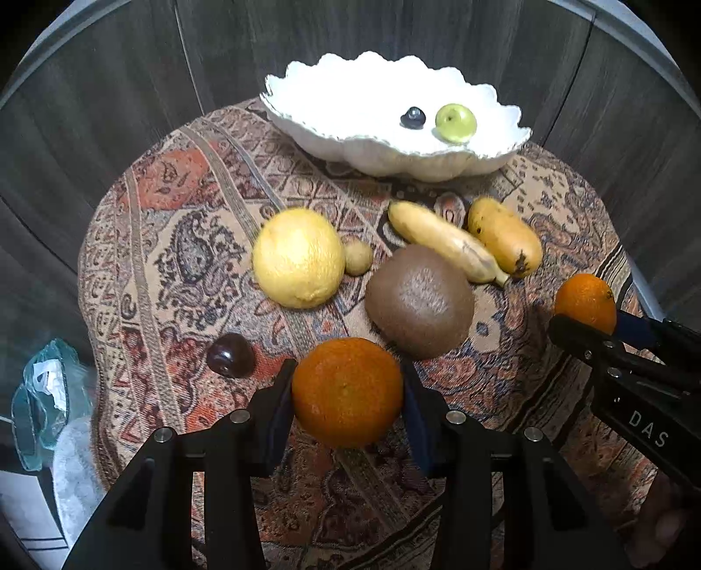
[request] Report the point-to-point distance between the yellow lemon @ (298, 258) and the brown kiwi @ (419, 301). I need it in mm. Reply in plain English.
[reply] About 64 mm apart.
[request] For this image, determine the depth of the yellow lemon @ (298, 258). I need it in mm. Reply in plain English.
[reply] Estimated at 134 mm.
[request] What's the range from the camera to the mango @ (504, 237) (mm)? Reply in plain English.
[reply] Approximately 166 mm.
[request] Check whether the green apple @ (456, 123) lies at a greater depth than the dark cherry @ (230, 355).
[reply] yes
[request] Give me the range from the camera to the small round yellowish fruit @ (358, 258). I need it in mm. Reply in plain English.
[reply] That's 173 mm.
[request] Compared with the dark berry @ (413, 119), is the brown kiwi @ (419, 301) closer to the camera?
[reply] yes
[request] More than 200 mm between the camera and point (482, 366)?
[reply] no
